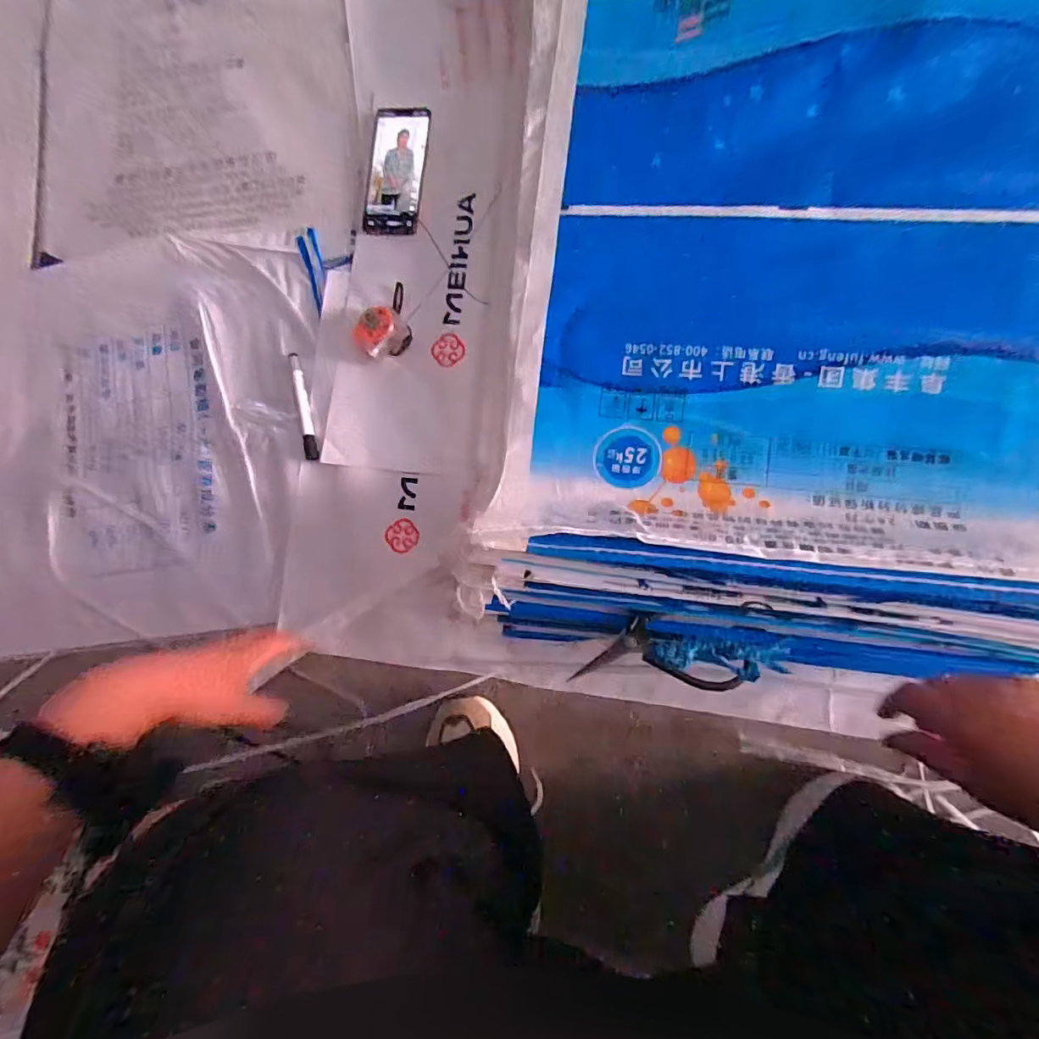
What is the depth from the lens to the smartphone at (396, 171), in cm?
66.5
